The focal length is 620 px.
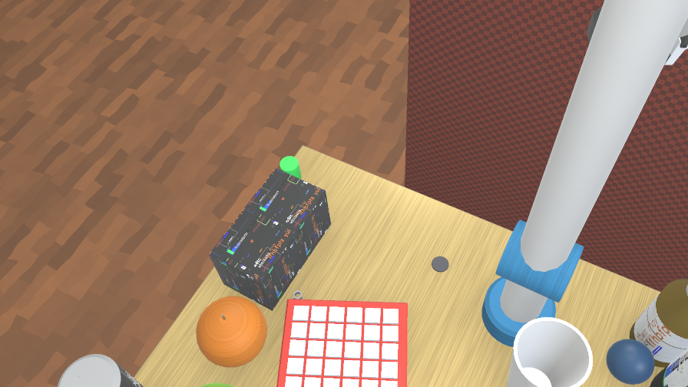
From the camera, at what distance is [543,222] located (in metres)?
0.471

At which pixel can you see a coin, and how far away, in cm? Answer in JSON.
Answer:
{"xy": [440, 264], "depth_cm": 69.4}

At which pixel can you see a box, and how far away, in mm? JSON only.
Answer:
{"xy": [272, 238], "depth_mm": 644}

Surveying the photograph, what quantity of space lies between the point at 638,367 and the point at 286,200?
0.382 meters

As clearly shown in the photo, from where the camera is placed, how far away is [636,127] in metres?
0.954

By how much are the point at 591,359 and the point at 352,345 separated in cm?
22.9

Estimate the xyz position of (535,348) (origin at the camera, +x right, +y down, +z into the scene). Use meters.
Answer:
(0.182, 0.147, 0.588)

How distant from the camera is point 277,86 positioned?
2088mm

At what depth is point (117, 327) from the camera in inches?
64.64

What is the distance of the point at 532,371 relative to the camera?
2.032ft

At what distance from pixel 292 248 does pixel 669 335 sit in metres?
0.370

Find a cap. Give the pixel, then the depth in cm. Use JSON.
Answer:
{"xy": [290, 166], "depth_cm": 75.0}

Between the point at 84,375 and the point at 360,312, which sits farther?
the point at 360,312

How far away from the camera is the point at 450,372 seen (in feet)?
2.062

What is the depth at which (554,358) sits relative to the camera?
0.589 meters

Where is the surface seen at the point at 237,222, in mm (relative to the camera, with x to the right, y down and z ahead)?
(-113, 31, 658)

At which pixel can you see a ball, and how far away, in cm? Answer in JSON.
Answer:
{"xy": [630, 362], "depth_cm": 58.2}

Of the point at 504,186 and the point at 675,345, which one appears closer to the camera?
the point at 675,345

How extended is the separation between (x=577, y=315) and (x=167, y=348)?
0.435 m

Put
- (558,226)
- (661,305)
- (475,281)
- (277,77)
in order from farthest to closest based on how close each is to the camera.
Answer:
(277,77) > (475,281) > (661,305) > (558,226)

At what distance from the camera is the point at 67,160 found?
1969mm
